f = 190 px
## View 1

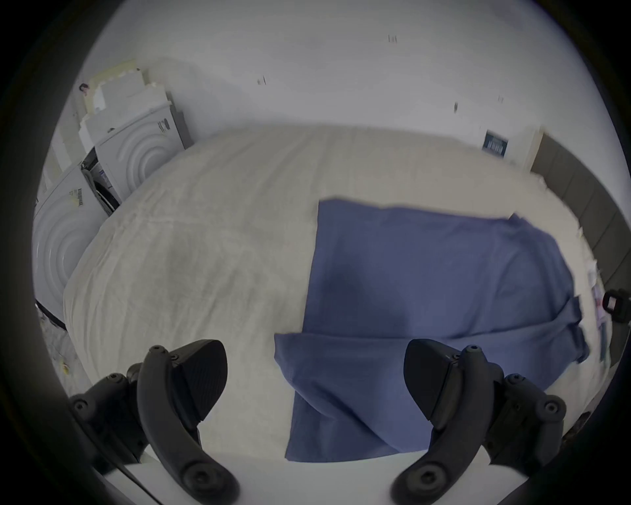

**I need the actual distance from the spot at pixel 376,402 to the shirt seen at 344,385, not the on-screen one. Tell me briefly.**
Estimated: 0.04 m.

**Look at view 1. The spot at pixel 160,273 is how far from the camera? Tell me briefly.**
About 0.25 m from the camera.

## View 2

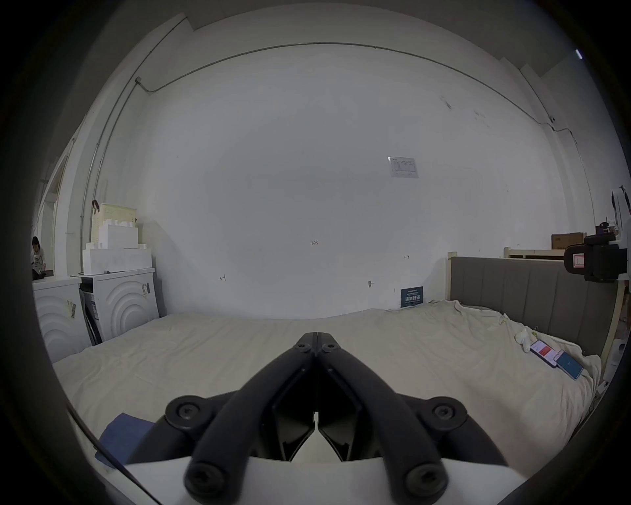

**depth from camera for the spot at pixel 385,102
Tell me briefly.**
I'd say 1.15 m.

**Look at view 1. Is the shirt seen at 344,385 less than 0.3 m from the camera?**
Yes.

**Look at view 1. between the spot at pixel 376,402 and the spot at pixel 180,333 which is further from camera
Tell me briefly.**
Probably the spot at pixel 180,333.

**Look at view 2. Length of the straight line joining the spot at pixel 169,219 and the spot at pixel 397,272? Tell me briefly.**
~1.74 m

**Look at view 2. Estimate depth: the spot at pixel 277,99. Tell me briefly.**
1.15 m or so.

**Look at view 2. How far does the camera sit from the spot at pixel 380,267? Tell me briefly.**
1.16 m from the camera.

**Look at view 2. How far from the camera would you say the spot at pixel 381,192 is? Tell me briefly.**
Maybe 1.15 m.

